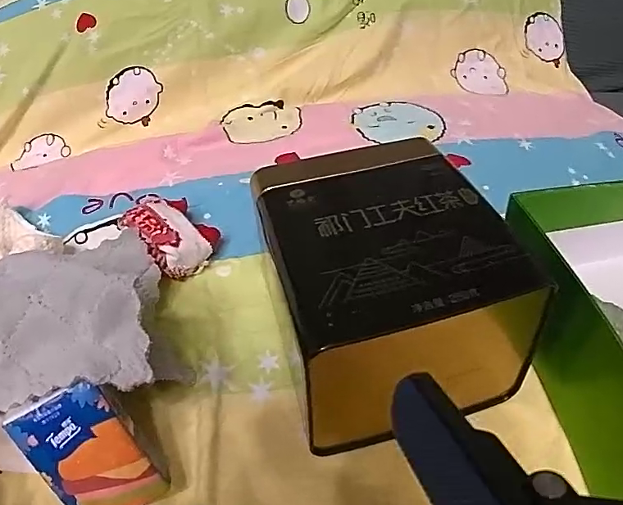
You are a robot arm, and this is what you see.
How much distance separates the camera from the grey cloth at <55, 322>? Answer: about 21.5 cm
For this photo, is the blue tissue pack at <96, 457> or the spot at pixel <309, 146> closer to the camera? Answer: the blue tissue pack at <96, 457>
i need the depth for the green box at <587, 347> Answer: about 22.1 cm
How much distance lies between the small red-and-white packet at <174, 239> and the grey cloth at <55, 322>, point to point? Answer: about 12.9 cm
How far away from the viewer does the small red-and-white packet at <174, 239> sit? Answer: about 33.4 cm
